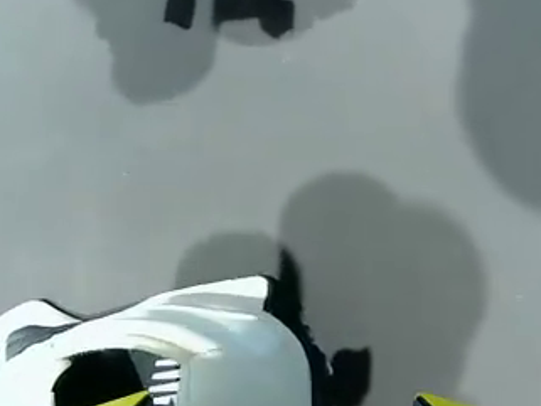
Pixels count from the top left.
**Question:** What is the distance between the camera and the spot at x=540, y=123? Answer in inches. Number only.
**Answer:** 7.8

**Question:** Of the spot at x=182, y=344 and the spot at x=144, y=128, is the latter farther from the camera?
**Answer:** yep

**Question:** Which one is more distant from the lens: the spot at x=166, y=169 or the spot at x=186, y=398?
**Answer:** spot at x=166, y=169

**Question:** Give the depth of the spot at x=58, y=61 relative to the camera. Answer in inches. Number only.
**Answer:** 9.1

